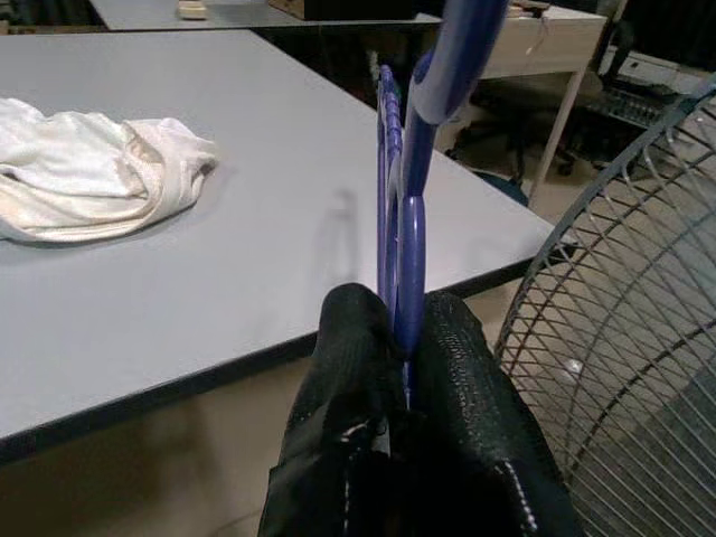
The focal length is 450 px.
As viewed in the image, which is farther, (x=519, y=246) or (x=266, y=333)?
(x=519, y=246)

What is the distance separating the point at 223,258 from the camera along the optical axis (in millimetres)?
270

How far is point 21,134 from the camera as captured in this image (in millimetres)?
326

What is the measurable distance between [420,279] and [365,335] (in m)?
0.013

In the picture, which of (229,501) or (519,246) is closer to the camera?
(519,246)

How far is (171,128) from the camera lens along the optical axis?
1.168 feet

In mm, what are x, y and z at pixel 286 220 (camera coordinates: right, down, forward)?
(-50, -31, 308)

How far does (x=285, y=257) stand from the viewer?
0.905 ft

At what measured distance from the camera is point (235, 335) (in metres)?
0.224

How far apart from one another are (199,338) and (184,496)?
0.778 meters

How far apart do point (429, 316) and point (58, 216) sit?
290mm

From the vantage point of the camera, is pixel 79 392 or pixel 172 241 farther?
pixel 172 241

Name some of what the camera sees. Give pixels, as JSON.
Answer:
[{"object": "purple wire", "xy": [415, 168]}]

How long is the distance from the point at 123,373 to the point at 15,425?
0.041 meters

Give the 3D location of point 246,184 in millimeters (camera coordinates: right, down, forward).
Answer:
(-88, -64, 346)

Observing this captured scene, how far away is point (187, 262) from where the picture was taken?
0.265 meters

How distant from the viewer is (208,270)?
0.261 metres

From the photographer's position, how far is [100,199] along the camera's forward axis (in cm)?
30.1
